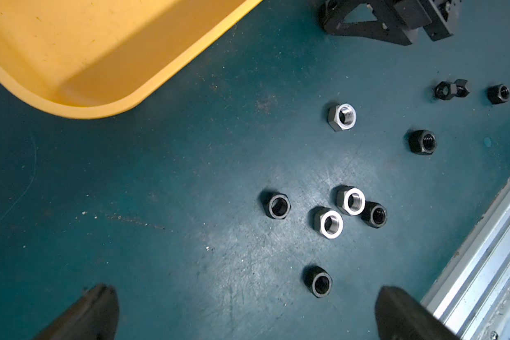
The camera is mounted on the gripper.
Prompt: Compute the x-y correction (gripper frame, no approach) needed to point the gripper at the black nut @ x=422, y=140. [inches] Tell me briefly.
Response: The gripper should go 7.6 inches right and 1.7 inches down.

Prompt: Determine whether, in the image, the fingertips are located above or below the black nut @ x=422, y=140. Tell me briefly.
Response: In the image, the fingertips are below the black nut @ x=422, y=140.

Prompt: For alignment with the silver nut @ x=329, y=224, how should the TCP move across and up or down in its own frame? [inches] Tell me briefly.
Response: Move 3.1 inches right and 3.7 inches down.

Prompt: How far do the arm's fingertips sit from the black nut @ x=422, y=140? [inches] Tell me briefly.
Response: Looks like 11.3 inches.

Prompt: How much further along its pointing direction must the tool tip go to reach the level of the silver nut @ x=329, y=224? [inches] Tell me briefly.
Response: Looks like 5.5 inches.

